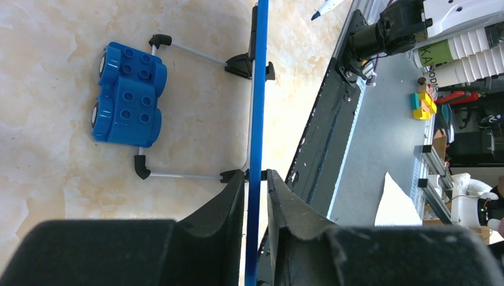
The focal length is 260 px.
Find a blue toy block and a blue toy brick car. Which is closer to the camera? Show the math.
Blue toy block: at (413, 96), depth ≈ 80.1 cm
Blue toy brick car: at (134, 71), depth ≈ 24.6 cm
Comparison: 24.6 < 80.1
Closer: blue toy brick car
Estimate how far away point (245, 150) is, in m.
0.36
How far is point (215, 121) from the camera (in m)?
0.33
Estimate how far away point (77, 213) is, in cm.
22.6
